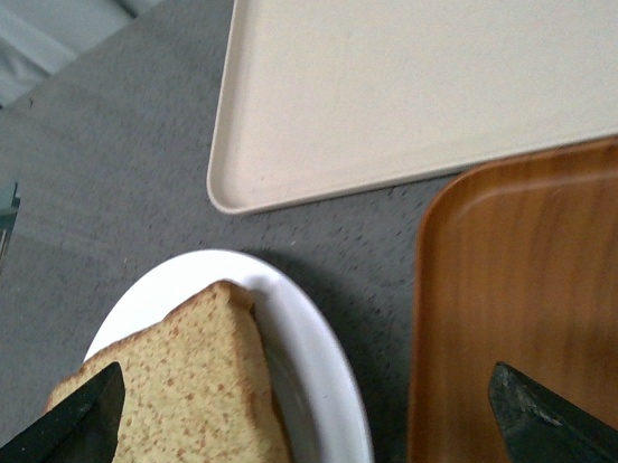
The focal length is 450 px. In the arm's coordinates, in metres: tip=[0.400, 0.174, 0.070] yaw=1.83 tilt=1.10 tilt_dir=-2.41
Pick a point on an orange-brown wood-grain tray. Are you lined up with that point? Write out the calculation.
Orange-brown wood-grain tray: at (517, 254)
Going straight down, the gripper lands at: (455, 410)
Offset right in the picture ~ 0.032 m
Offset up in the picture ~ 0.056 m
Picture right, in the arm's axes = (cos(yaw), sin(yaw)) = (cos(1.83), sin(1.83)) = (-0.256, 0.967)
Picture up, in the arm's axes = (-sin(yaw), cos(yaw)) = (-0.967, -0.256)
Move = offset right * picture right + offset up * picture up = 0.032 * (-0.256, 0.967) + 0.056 * (-0.967, -0.256) = (-0.062, 0.017) m
Goal = tip + move = (0.400, 0.174) + (-0.062, 0.017) = (0.338, 0.191) m
Length of the move = sqrt((-0.062)**2 + 0.017**2) = 0.064 m
Lined up (within 0.02 m)? 0.064 >= 0.02, so no
